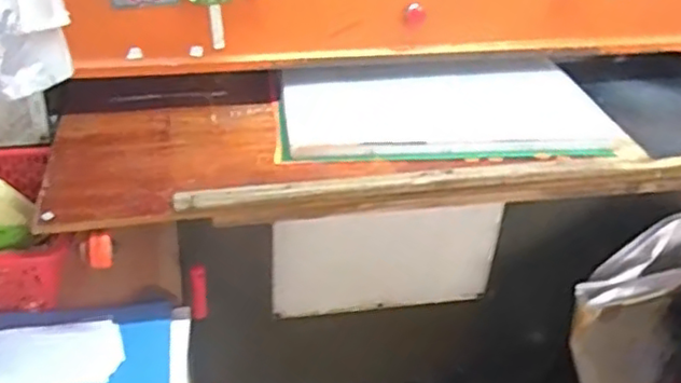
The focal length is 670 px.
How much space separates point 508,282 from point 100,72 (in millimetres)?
1212

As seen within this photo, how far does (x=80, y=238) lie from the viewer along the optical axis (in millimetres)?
1055

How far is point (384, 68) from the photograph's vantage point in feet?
4.52

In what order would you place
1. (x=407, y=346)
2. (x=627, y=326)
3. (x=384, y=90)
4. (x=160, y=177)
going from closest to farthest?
1. (x=160, y=177)
2. (x=384, y=90)
3. (x=627, y=326)
4. (x=407, y=346)

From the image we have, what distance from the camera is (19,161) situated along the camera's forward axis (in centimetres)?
127.3

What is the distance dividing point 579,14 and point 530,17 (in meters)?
0.11

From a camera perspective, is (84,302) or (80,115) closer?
(84,302)

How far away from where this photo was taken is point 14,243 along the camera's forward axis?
119.9 centimetres

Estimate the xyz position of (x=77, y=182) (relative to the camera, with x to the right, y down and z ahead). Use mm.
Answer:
(-433, -14, 1069)

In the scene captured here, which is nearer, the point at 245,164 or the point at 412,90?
the point at 245,164

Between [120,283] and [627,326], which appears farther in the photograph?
[627,326]

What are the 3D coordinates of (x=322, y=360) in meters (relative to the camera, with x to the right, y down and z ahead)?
(-0.050, 0.451, 1.815)

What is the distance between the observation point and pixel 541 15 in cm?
137.6

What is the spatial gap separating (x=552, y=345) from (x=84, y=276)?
51.74 inches

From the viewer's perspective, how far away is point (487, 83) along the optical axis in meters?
1.37

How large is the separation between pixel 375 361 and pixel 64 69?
1.26 metres

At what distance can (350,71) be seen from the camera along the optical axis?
1.37 m

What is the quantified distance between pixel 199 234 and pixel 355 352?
0.65 metres

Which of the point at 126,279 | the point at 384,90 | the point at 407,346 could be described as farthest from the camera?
the point at 407,346

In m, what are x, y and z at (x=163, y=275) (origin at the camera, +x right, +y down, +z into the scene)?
(-0.351, 0.166, 1.307)

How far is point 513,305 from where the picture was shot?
190.3cm

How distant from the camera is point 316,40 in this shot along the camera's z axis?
4.306 ft

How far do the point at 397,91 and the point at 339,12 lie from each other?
20.9 cm
